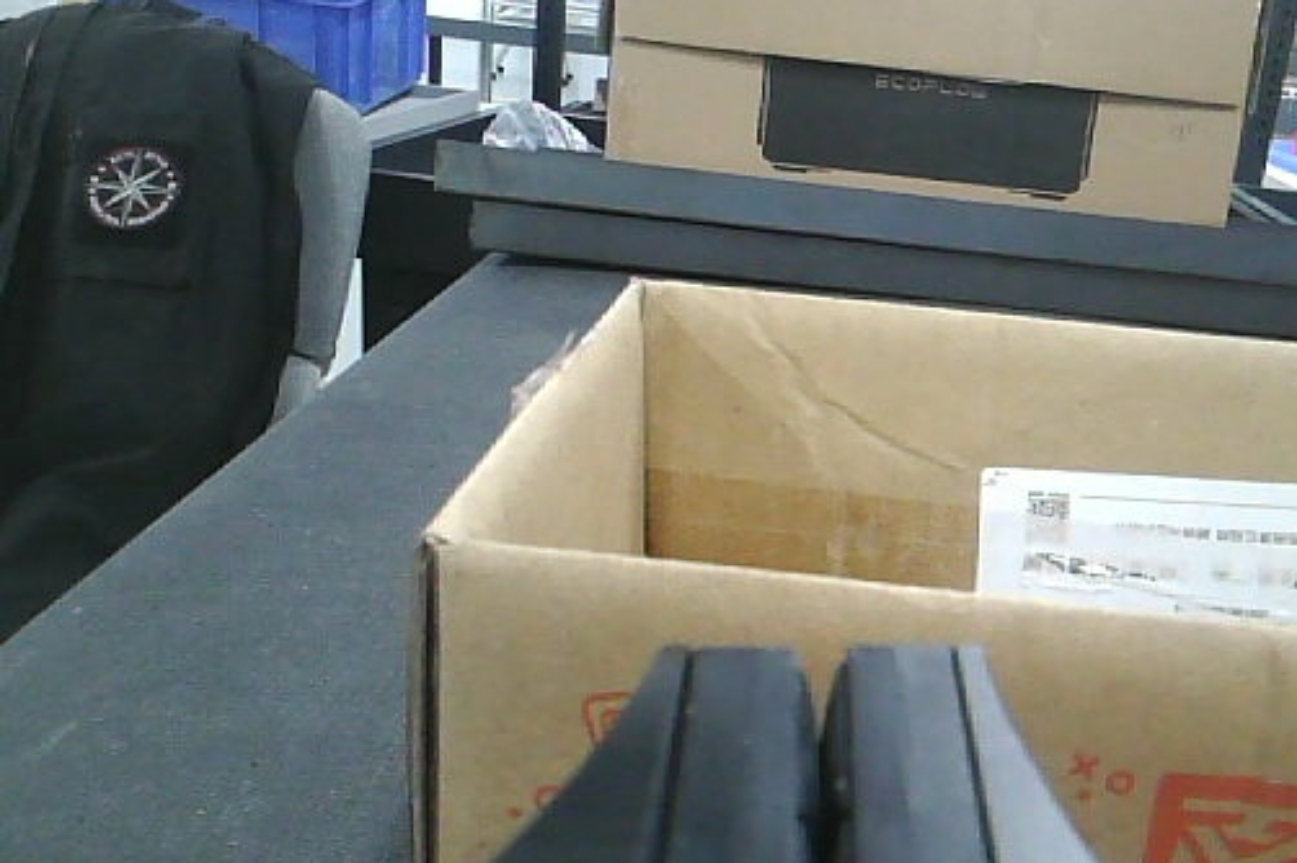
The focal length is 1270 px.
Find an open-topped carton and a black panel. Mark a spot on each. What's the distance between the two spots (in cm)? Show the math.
Open-topped carton: at (515, 657), depth: about 19.8 cm
Black panel: at (931, 130), depth: about 93.6 cm
Offset in the image plane: about 26.1 cm
Depth offset = 93.6 - 19.8 = 73.8 cm
Distance = sqrt(offset in the image plane^2 + depth offset^2) = sqrt(26.1^2 + 73.8^2) = 78.3 cm
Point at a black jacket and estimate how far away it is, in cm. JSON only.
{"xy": [143, 267], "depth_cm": 102.4}
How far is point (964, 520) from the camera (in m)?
0.361
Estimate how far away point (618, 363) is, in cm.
27.0
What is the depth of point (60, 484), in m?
1.016
